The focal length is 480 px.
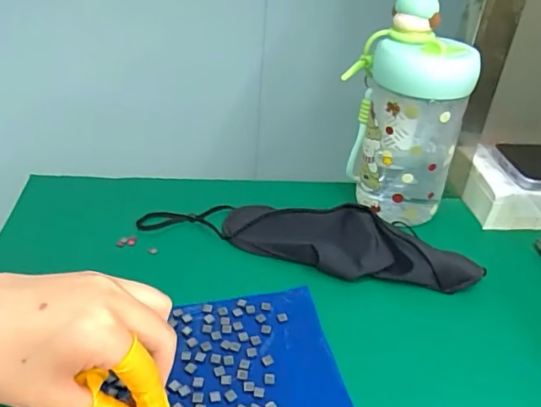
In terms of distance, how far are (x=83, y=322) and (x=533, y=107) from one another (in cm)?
47.7

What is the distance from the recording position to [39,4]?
68.4 centimetres

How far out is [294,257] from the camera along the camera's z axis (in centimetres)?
40.4

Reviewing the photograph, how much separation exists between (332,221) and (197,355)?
0.16m

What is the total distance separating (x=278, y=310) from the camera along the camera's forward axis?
360mm

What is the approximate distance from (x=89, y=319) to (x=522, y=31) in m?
0.43

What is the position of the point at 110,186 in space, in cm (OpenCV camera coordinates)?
(-16.5, -1.8, 50.1)

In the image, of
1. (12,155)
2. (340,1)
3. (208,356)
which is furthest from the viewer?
(12,155)

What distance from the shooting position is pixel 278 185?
0.52 m

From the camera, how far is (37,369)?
0.22 m

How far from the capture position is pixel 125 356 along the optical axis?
0.23 meters

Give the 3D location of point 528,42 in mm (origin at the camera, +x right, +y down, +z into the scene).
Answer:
(239, -148, 443)

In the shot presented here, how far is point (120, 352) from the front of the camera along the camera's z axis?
0.23 m

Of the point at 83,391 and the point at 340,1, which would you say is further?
the point at 340,1

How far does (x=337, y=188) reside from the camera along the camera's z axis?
1.714 ft

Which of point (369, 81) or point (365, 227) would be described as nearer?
point (365, 227)

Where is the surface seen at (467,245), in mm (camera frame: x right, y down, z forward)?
(196, 41, 477)

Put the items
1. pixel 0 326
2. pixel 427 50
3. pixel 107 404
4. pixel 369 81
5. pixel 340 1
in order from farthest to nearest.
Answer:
pixel 340 1, pixel 369 81, pixel 427 50, pixel 107 404, pixel 0 326

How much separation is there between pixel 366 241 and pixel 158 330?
0.674 ft

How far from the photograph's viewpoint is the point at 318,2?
69.2 centimetres

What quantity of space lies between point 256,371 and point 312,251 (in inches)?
4.54

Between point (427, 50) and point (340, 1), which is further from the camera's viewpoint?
point (340, 1)

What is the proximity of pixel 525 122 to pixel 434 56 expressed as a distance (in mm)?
191
